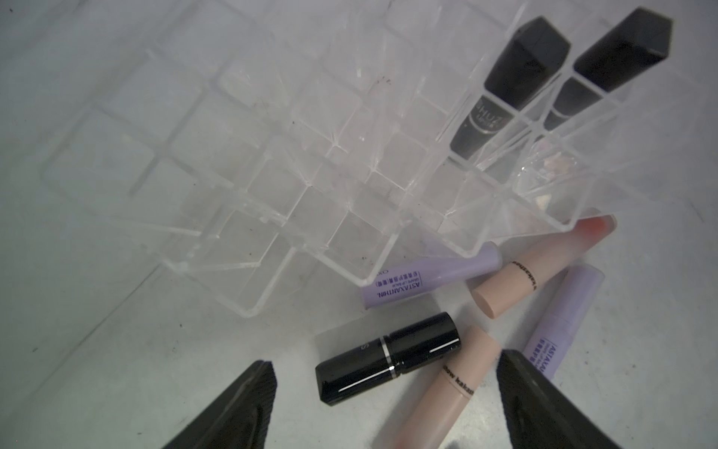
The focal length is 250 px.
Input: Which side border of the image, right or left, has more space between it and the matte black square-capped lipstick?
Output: left
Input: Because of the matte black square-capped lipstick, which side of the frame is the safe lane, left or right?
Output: left
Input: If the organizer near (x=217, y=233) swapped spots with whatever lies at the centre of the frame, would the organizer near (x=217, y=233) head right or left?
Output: right
